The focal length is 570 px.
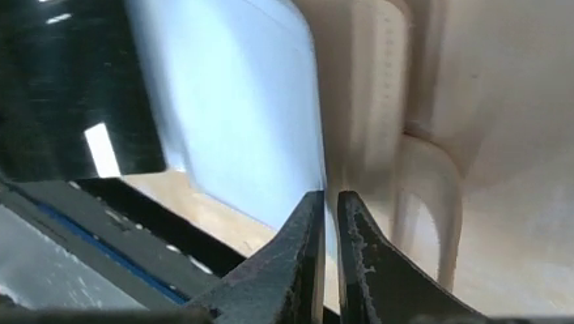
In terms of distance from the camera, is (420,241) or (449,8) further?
(420,241)

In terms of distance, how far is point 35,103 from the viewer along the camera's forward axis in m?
0.175

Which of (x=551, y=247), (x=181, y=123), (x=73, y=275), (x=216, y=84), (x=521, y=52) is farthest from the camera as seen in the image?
(x=73, y=275)

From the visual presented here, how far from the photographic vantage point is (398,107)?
0.123m

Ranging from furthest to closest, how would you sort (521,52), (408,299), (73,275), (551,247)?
(73,275) > (551,247) > (521,52) > (408,299)

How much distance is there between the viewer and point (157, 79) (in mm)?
170

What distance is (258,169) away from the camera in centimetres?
16.8

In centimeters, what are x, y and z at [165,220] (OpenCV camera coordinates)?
(-6.0, 2.8, 29.2)

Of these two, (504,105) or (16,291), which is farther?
(16,291)

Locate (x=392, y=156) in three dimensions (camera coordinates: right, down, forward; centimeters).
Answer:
(2.5, -0.1, 13.3)

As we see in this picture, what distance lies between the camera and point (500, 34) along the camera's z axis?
102 millimetres

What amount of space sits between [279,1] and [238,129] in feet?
0.162

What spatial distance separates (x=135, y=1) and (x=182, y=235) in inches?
6.29

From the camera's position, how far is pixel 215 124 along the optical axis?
16.7 cm

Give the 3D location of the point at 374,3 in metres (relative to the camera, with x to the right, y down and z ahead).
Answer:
(0.017, -0.032, 0.109)

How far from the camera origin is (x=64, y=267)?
1.573 ft

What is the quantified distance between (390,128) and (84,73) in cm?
9.2

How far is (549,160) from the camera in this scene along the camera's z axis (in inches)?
4.52

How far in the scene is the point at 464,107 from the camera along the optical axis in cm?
11.9

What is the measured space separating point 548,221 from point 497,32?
51mm

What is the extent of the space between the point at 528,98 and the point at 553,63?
0.011m

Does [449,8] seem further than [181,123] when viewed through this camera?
No
